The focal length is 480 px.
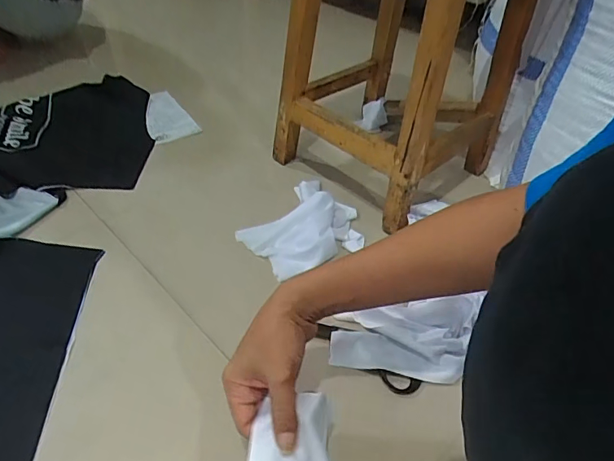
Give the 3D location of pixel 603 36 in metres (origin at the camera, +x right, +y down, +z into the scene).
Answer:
(0.281, -0.184, 0.451)

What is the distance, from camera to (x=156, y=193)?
0.810 metres

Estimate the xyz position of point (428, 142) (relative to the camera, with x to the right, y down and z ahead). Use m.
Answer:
(0.175, -0.127, 0.684)

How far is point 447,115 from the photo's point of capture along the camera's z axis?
0.909 m

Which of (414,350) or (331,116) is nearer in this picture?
(414,350)

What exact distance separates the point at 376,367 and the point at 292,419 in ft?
0.670

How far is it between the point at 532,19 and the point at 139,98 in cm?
76.3

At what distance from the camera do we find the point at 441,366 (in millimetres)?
603

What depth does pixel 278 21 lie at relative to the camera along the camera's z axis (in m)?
1.309

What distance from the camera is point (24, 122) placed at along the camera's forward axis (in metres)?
0.903

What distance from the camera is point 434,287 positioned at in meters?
0.449

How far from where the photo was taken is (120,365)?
58.0 cm

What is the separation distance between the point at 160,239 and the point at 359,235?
31.8cm

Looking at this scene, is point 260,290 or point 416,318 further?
point 260,290

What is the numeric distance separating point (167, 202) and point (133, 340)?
10.62 inches

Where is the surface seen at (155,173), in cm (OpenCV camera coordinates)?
(-26.1, -9.8, 82.3)

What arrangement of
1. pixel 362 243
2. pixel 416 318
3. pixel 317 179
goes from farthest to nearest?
pixel 317 179, pixel 362 243, pixel 416 318

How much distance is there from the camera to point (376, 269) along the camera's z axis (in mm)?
442

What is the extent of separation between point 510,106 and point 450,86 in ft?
1.086

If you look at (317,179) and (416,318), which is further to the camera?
(317,179)

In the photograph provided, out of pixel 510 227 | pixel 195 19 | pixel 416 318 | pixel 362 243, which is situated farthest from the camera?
pixel 195 19

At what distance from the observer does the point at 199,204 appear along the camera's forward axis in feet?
2.673

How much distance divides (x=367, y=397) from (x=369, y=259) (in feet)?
0.728
